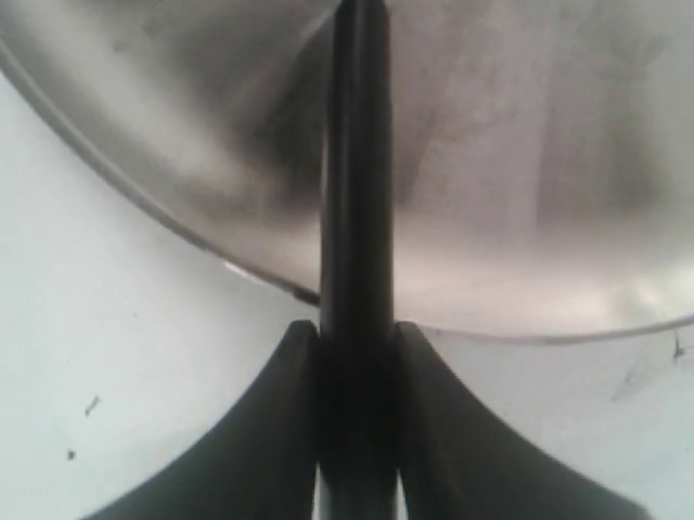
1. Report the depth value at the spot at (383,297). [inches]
4
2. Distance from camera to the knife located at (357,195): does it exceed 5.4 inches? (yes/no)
no
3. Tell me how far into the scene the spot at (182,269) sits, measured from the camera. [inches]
6
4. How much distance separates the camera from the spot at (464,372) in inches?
6
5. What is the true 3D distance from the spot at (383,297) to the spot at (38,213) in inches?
3
